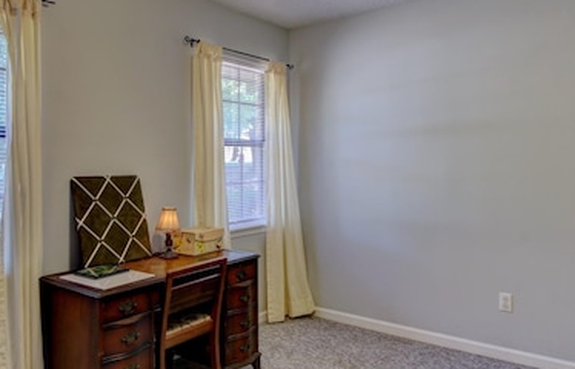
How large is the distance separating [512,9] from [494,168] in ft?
3.43

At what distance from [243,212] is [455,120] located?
175cm

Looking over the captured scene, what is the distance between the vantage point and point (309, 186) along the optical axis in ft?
14.0

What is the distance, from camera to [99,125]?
2.79 meters

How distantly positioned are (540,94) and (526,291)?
1.27 m

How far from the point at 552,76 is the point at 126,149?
2.70 metres

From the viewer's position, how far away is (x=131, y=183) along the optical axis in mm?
2939

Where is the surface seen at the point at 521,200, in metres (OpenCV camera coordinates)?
(1.53, 0.10, 3.26)

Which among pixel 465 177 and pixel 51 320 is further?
pixel 465 177

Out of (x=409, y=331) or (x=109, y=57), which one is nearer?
(x=109, y=57)

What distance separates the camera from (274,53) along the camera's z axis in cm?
417

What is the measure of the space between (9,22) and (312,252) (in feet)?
9.41

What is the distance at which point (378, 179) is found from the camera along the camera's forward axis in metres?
3.88

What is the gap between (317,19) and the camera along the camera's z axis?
4.02 m

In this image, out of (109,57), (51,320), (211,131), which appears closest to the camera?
(51,320)

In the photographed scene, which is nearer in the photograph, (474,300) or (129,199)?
(129,199)

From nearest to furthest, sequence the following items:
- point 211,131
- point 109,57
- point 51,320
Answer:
point 51,320, point 109,57, point 211,131

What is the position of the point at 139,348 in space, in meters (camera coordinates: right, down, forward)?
(-0.71, 0.78, 2.31)

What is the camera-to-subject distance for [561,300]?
3.15 meters

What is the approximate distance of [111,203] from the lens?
9.18 feet

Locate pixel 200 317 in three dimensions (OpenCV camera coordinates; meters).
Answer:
(-0.50, 0.76, 2.77)

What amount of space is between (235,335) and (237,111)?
1.77m

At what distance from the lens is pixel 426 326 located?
145 inches
